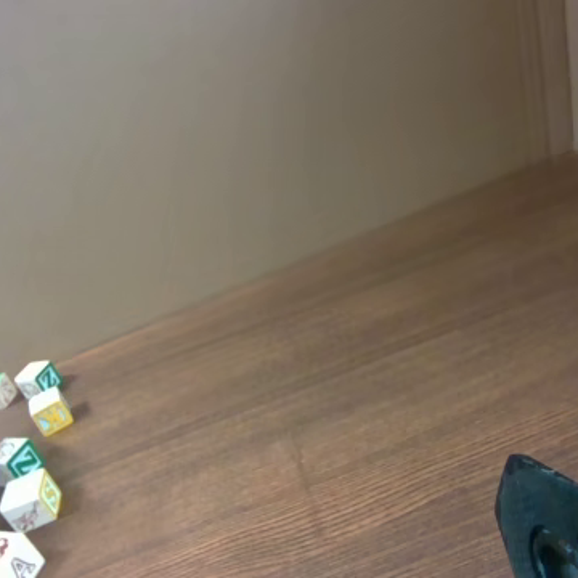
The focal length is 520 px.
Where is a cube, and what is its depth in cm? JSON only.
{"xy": [32, 496], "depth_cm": 37.2}
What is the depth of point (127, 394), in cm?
50.6
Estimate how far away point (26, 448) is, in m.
0.434
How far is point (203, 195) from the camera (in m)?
0.595
